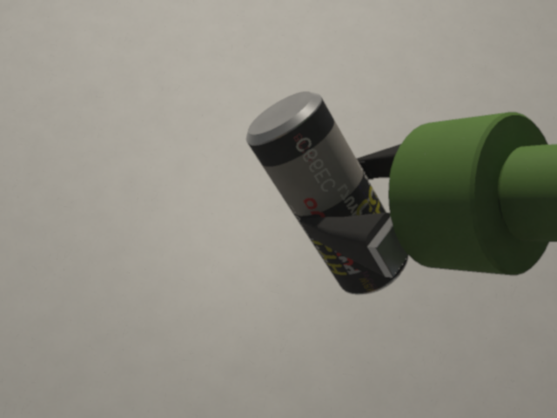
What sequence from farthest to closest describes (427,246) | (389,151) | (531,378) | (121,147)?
1. (121,147)
2. (531,378)
3. (389,151)
4. (427,246)

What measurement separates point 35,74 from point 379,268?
1.63 m

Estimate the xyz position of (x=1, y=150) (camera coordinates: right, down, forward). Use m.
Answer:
(-0.722, -0.153, 1.581)

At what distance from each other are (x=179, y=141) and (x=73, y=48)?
0.46 meters

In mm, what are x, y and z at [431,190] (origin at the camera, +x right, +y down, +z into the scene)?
(72, -9, 287)

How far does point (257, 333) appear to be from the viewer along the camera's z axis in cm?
136.0

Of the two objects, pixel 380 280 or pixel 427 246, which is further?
pixel 380 280

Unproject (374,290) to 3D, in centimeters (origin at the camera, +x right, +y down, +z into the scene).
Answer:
(6.3, 5.4, 40.0)

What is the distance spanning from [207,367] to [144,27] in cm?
103.8

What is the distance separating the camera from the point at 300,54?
69.79 inches

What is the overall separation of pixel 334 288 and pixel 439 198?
1.15 m

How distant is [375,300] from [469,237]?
1155 millimetres

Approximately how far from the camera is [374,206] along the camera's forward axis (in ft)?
1.26

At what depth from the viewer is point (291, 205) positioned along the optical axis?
381 mm

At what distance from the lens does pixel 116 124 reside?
1631 millimetres

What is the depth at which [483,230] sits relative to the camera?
27.5 centimetres

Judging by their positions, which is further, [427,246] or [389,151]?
[389,151]

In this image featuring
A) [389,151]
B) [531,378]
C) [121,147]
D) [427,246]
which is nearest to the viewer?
[427,246]

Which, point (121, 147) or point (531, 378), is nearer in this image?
point (531, 378)

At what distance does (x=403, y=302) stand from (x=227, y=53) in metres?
0.88

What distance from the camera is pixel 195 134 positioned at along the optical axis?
1622mm

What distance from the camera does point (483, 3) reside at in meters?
1.90

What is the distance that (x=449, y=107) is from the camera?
169.1cm
